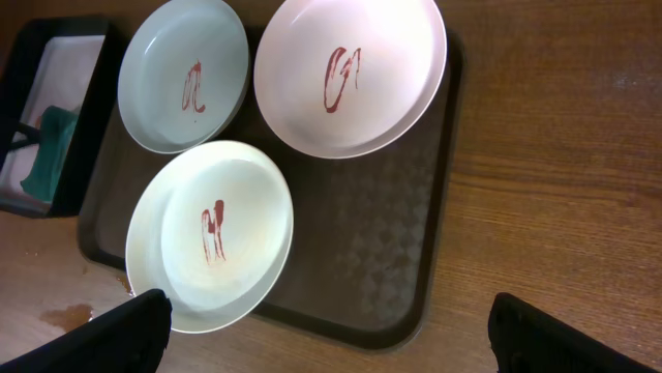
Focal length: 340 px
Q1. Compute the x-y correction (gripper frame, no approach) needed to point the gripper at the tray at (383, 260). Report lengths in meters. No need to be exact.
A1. Move 0.05 meters to the right and 0.11 meters down.

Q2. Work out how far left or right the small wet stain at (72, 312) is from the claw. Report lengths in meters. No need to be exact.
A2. My estimate is 0.30 meters to the left.

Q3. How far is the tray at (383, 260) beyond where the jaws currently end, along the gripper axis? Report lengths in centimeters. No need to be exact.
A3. The tray at (383, 260): 17 centimeters.

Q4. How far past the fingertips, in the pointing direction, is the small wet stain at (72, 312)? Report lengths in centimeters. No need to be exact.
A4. 22 centimeters from the fingertips.

